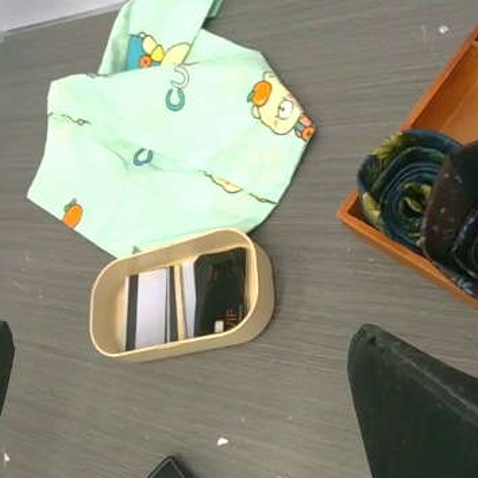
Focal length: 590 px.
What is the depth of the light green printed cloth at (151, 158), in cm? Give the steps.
Real span ≈ 28.2 cm
Opposite edges: (84, 235), (248, 49)
Apparent span = sqrt((248 - 84)^2 + (235 - 49)^2) = 248 px
Distance from the camera = focal length * real span / apparent span = 590 * 28.2 / 248 = 67.1 cm
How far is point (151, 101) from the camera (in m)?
0.670
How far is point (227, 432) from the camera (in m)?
0.516
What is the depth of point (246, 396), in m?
0.517
